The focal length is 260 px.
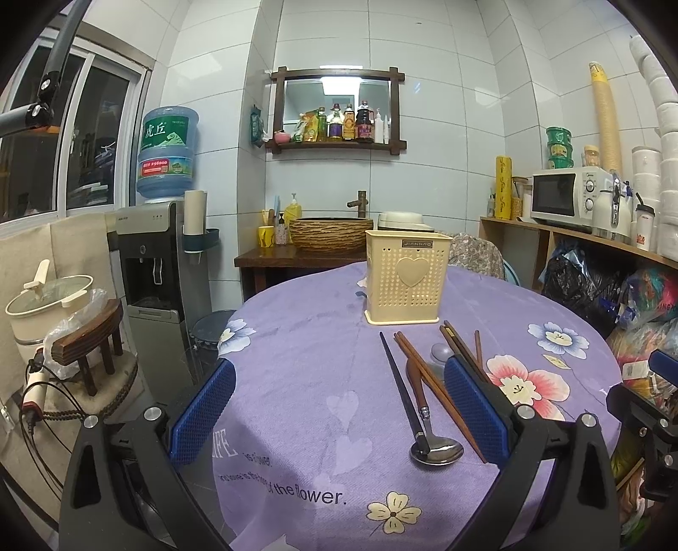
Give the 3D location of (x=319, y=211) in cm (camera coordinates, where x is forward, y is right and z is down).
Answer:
(142.5, -11.2, -40.8)

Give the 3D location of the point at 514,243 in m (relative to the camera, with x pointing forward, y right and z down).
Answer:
(1.300, 1.054, -0.248)

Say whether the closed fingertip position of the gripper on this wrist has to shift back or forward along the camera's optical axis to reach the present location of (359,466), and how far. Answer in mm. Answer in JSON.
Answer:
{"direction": "forward", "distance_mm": 48}

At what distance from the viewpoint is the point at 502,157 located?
110.4cm

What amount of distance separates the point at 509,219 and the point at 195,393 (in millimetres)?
1544

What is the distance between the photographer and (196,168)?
968 mm

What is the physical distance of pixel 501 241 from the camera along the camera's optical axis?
1423mm

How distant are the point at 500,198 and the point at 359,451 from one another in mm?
1458

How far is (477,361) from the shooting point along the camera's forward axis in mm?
317

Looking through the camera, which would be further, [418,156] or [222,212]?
[418,156]

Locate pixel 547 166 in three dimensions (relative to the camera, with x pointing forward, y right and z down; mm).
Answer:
(925, 1081, -614)

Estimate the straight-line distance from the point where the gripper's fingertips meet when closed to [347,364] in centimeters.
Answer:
21.3

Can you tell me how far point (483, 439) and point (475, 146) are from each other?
1703mm

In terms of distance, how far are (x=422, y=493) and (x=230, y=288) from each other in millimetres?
1145

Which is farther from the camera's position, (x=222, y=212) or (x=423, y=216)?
(x=423, y=216)

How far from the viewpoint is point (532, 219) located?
101.9 cm

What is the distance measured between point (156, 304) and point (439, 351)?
1031 millimetres

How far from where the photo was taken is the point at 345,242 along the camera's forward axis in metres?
1.056

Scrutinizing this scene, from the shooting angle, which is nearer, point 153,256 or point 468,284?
point 468,284

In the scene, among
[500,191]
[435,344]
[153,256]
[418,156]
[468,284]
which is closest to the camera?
[435,344]

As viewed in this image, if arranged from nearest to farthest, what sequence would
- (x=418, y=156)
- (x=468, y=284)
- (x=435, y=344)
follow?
1. (x=435, y=344)
2. (x=468, y=284)
3. (x=418, y=156)

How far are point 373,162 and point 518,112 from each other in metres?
1.008

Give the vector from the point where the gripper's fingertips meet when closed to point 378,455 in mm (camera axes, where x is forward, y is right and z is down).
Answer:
(59, 34, 115)

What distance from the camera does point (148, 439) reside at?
49mm

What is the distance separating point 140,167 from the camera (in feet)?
2.397

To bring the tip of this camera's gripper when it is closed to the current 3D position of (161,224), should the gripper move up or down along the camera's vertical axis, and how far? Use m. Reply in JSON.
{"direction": "up", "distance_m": 0.250}

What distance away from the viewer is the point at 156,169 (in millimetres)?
743
